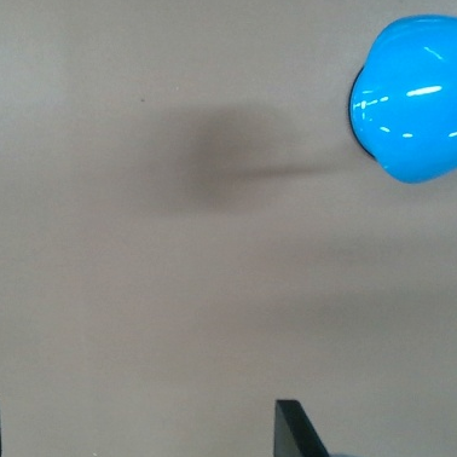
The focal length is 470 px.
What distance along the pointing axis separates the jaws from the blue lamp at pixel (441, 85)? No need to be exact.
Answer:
15 cm or so.
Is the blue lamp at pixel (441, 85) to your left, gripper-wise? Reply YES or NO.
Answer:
NO
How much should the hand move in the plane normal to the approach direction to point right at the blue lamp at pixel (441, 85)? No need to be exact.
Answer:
It's 19 cm right and 14 cm up.
